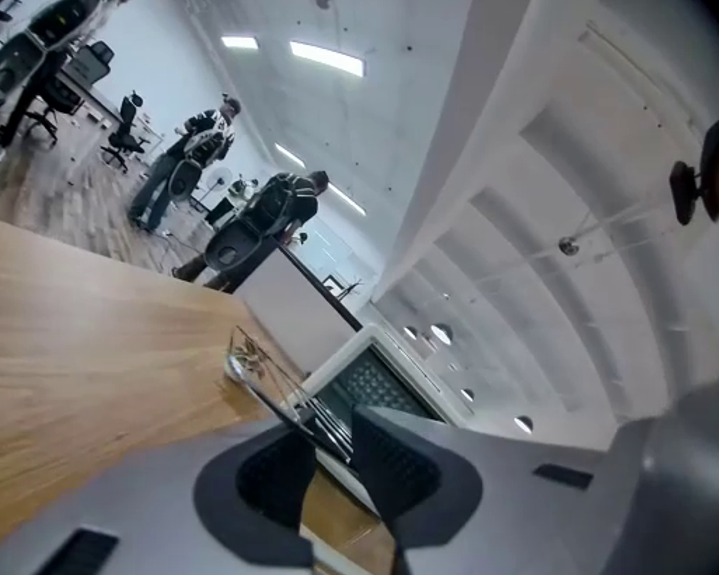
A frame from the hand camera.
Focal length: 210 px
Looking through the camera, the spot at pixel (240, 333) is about 491 millimeters away.
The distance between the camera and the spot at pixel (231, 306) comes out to 573 millimeters.
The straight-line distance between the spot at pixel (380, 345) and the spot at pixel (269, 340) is 427 millimeters.
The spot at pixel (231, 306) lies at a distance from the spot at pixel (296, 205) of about 1155 millimeters.
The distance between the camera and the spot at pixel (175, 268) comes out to 1660 millimeters.
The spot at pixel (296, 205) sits 1503 millimeters from the camera.
